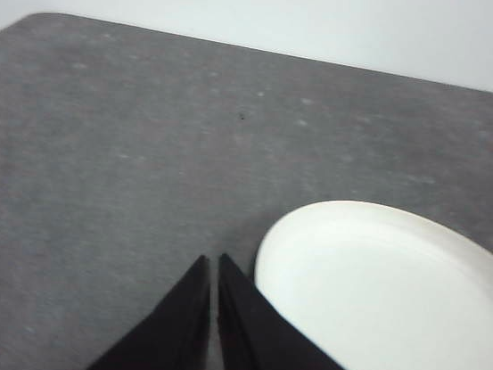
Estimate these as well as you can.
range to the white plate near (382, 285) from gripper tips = 21 centimetres
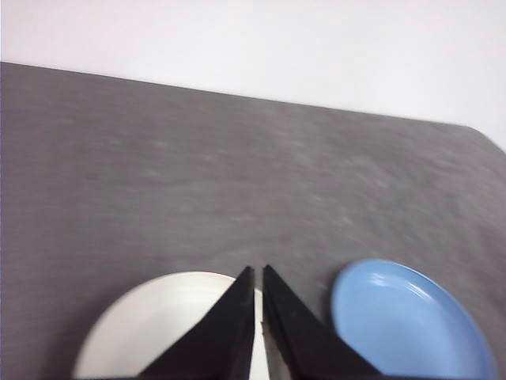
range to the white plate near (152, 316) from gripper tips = 27 centimetres
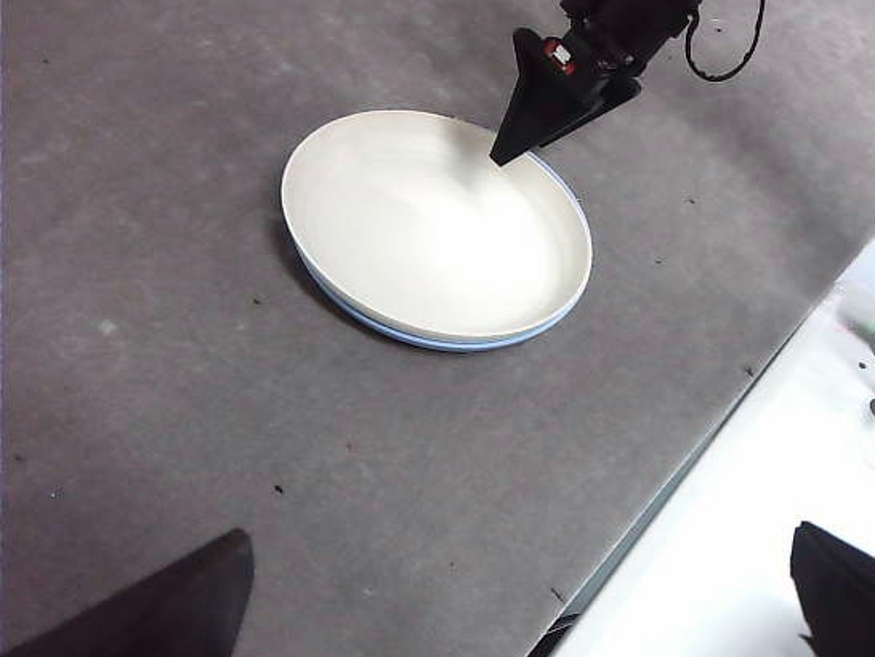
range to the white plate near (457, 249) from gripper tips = 39 centimetres
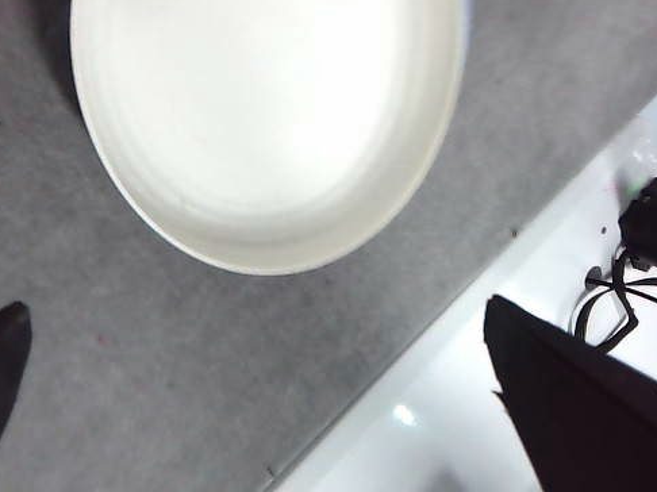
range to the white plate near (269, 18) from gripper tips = 19 centimetres
